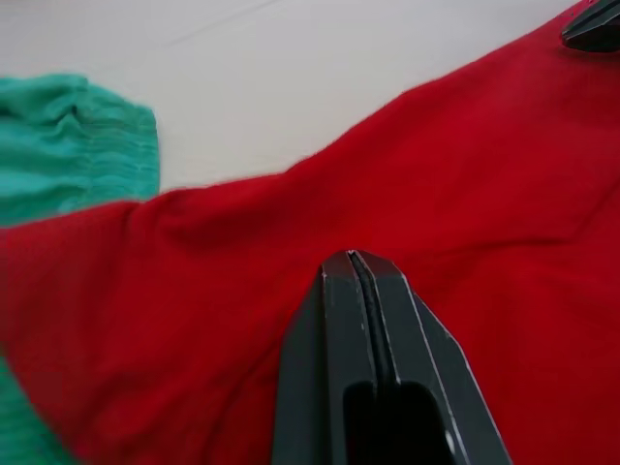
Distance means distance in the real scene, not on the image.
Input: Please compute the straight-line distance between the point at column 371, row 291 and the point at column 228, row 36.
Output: ~10.5 inches
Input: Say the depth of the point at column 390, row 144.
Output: ~5.5 inches
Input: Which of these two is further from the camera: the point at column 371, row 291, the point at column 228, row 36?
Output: the point at column 228, row 36
